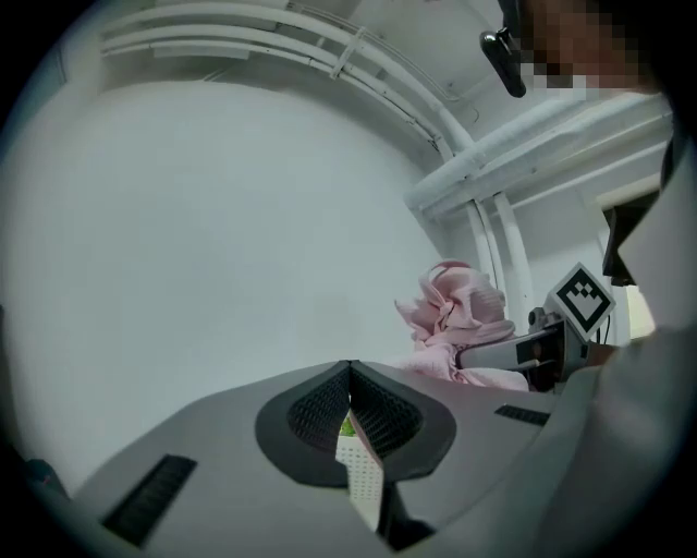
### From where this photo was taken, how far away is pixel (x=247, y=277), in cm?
Close to 47.5 cm.

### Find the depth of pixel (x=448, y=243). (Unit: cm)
It's roughly 121.7 cm from the lens.

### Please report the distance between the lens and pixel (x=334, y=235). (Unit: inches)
The camera is 26.5 in from pixel (x=334, y=235).

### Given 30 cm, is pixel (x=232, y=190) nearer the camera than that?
no

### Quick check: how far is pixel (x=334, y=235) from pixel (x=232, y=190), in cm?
About 44.1 cm.

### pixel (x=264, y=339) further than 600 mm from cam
no

